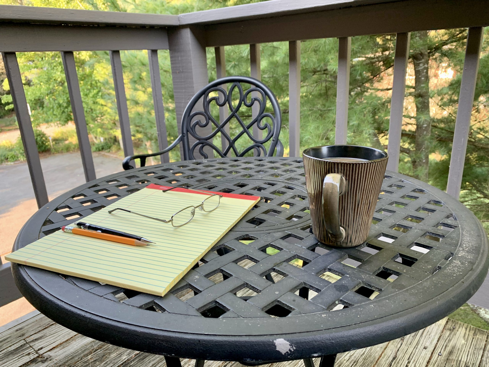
1. I'm about to grab the ceramic coffee mug at 342,191. How wide is it? [centimeters]
About 9 cm, judging by the image.
2. how wide the railing baluster at 464,110 is? [centimeters]
Maybe 3 cm.
3. What is the distance between the eyeglasses at 184,211 and the railing baluster at 464,110, measured point to point? [centimeters]
I get 78 cm.
4. Between the eyeglasses at 184,211 and the lined yellow paper at 140,259, which is at greater depth?
The more distant is the eyeglasses.
5. Can you tell me whether the railing baluster at 464,110 or the ceramic coffee mug at 342,191 is closer to the camera?
The ceramic coffee mug sits closer.
